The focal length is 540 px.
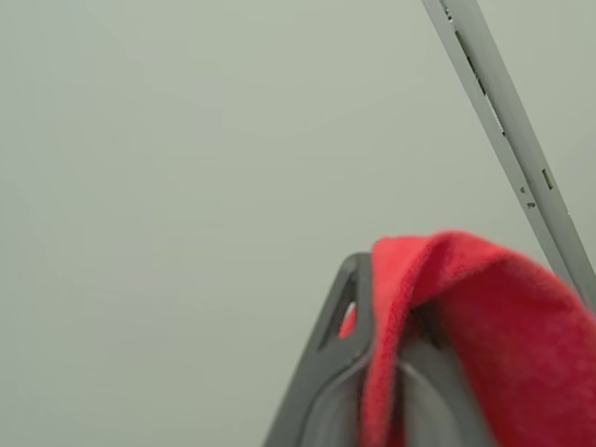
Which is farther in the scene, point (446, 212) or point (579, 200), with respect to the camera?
point (579, 200)

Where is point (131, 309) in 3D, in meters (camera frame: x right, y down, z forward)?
(-0.161, 0.084, 0.536)

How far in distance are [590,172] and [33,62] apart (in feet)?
2.514

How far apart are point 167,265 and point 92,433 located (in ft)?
0.569

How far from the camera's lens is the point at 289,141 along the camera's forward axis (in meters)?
0.606

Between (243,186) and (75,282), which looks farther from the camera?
(243,186)

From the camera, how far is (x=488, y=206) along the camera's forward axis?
726mm

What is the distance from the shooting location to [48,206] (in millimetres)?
504

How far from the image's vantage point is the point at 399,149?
0.668m

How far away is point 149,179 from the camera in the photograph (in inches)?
21.36

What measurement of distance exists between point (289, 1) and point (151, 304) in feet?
1.179

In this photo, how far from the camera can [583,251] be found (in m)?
0.801

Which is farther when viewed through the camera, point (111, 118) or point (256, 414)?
point (256, 414)

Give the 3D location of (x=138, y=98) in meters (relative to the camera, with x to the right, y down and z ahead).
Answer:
(-0.151, -0.120, 0.534)

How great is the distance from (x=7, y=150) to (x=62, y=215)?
70 millimetres

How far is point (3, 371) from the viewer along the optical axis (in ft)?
1.611

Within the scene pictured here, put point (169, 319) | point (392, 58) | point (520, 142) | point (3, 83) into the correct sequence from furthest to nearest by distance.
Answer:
point (520, 142) → point (392, 58) → point (169, 319) → point (3, 83)

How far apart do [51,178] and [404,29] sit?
44.4 cm

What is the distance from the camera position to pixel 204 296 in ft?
1.855

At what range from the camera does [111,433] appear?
1.729 feet

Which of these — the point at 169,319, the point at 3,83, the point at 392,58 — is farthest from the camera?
the point at 392,58

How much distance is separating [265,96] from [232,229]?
15.0 centimetres

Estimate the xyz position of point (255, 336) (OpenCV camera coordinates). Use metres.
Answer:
(-0.045, 0.124, 0.588)
